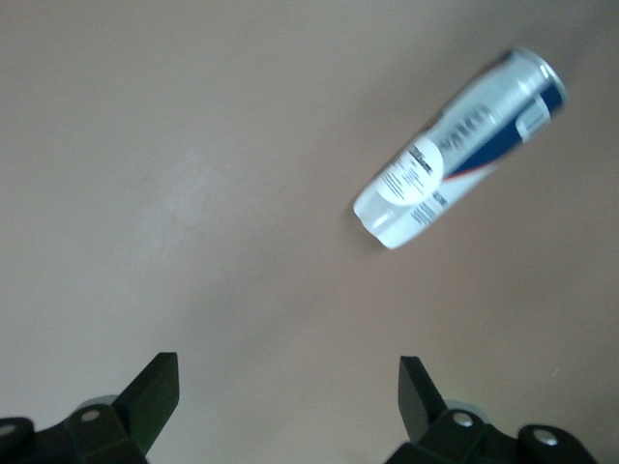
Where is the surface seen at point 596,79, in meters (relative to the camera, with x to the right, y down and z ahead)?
(0.289, -0.160, 0.379)

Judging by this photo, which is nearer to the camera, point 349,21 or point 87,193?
point 349,21

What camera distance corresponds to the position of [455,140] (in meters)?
0.34

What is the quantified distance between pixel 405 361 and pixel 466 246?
347mm

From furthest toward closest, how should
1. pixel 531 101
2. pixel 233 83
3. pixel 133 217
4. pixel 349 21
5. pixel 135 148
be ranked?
pixel 133 217 > pixel 135 148 > pixel 233 83 > pixel 349 21 > pixel 531 101

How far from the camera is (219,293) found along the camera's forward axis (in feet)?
1.62

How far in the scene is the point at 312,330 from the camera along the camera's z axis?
51.2cm

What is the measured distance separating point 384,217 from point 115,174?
31.5 cm

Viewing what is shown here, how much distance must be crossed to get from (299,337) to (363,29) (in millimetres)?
383

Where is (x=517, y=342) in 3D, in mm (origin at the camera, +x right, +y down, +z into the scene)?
(280, 145, 506)

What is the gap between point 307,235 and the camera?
459mm

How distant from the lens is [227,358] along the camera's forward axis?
53.7 cm

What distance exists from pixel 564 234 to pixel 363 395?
0.35m

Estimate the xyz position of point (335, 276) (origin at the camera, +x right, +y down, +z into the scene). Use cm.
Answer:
(2.9, 5.2, 47.9)

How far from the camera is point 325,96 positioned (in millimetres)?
397

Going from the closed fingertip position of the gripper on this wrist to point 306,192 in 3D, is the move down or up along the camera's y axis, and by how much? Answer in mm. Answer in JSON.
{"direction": "up", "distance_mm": 113}

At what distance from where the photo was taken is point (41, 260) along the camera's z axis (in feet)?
1.60

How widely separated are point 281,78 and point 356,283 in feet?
0.85

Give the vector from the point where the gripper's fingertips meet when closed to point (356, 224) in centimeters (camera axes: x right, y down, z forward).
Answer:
(6.3, -7.6, 28.6)

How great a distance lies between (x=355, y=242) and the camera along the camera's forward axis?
46.0 centimetres

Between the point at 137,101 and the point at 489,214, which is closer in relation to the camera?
the point at 137,101

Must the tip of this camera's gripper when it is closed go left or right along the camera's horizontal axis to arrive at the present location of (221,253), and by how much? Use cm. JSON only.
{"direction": "left", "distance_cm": 10.5}

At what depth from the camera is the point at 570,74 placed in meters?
0.38

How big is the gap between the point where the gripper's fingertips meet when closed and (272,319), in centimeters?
35.0

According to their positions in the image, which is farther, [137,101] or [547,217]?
[547,217]

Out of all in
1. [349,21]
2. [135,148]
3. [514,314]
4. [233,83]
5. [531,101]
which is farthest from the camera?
[514,314]

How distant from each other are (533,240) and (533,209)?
0.132 ft
